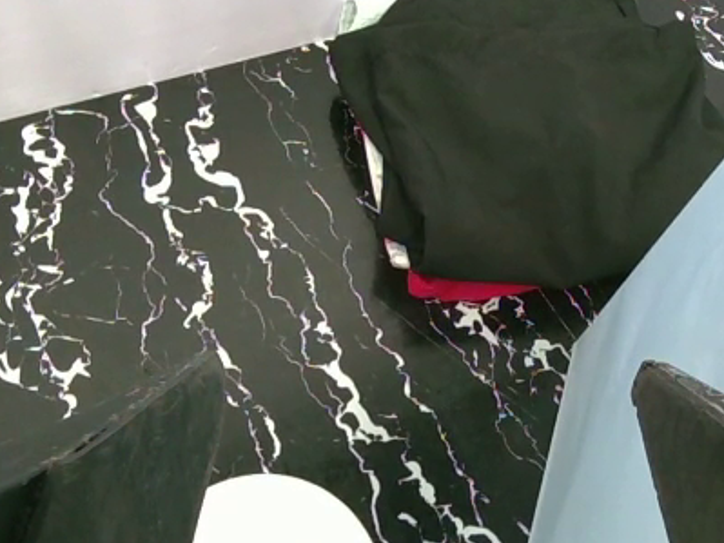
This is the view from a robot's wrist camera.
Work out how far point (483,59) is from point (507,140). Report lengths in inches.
My estimate is 2.7 inches.

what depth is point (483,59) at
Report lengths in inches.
Maybe 19.8 inches.

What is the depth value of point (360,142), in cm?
The depth is 54.7 centimetres.

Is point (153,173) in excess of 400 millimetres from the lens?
Yes

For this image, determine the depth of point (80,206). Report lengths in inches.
The depth is 20.1 inches.

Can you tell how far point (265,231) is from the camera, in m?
Roughly 0.504 metres from the viewpoint.

